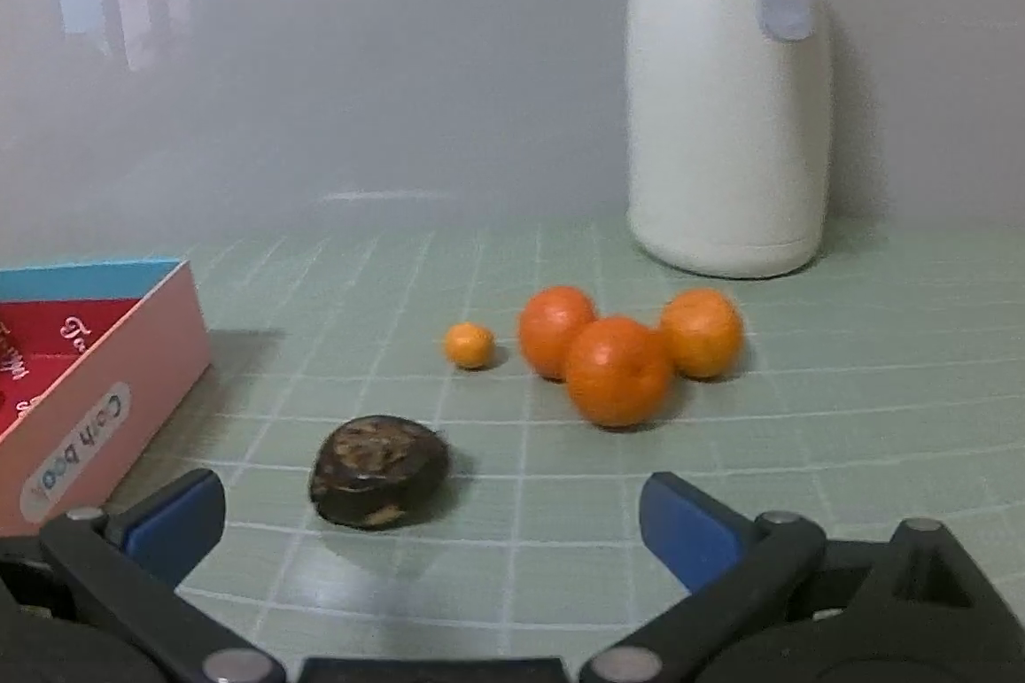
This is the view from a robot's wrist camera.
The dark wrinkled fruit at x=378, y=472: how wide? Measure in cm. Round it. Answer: 4 centimetres.
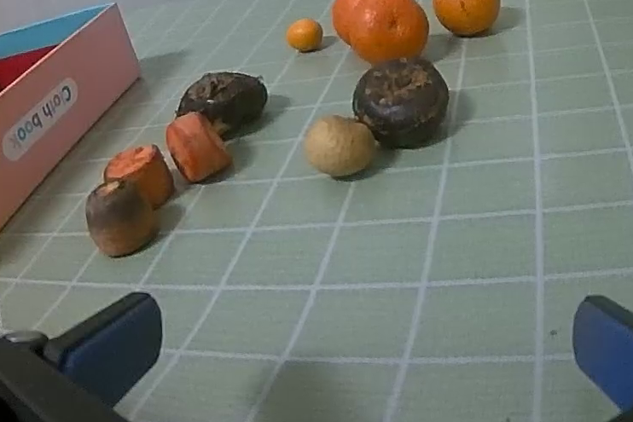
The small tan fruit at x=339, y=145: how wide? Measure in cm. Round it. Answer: 3 centimetres.
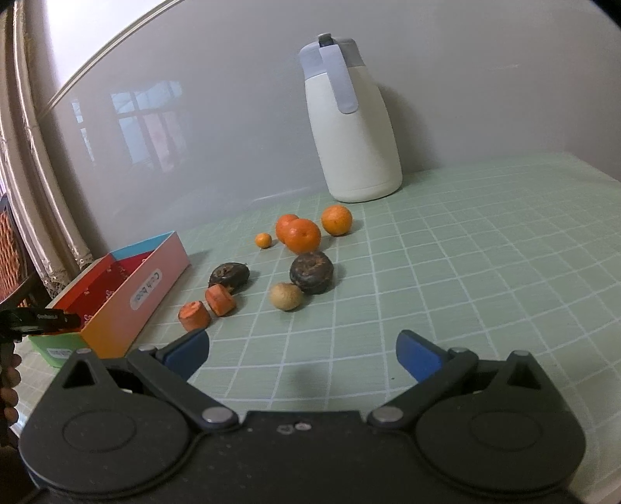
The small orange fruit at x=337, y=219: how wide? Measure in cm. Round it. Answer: 4 centimetres.
